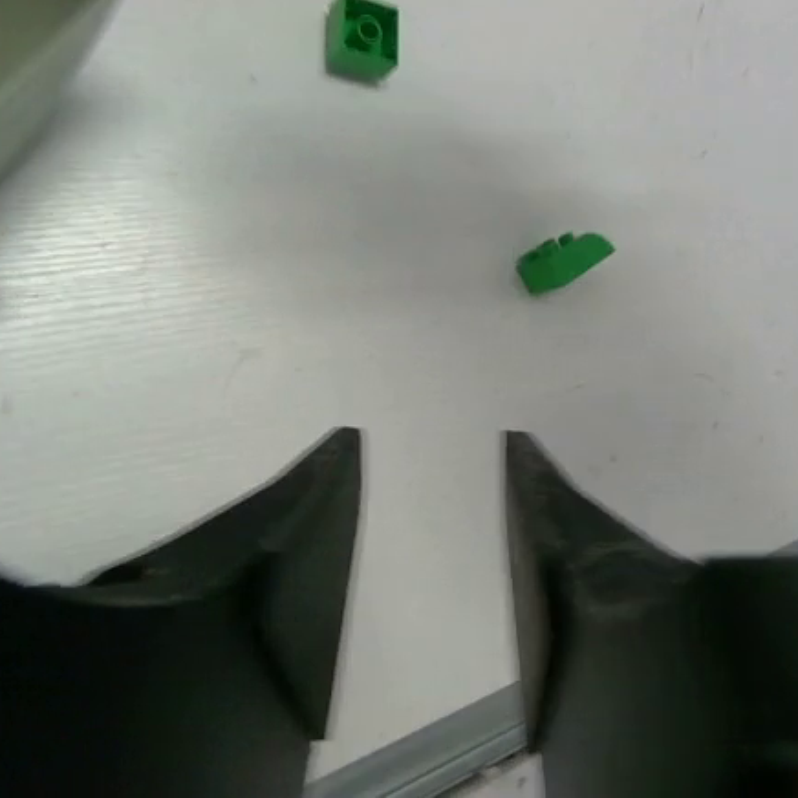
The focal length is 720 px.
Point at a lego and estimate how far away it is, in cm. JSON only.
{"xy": [363, 24], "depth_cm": 36.4}
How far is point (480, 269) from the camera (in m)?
0.413
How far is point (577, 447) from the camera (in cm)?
44.2
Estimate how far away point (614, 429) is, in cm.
45.8
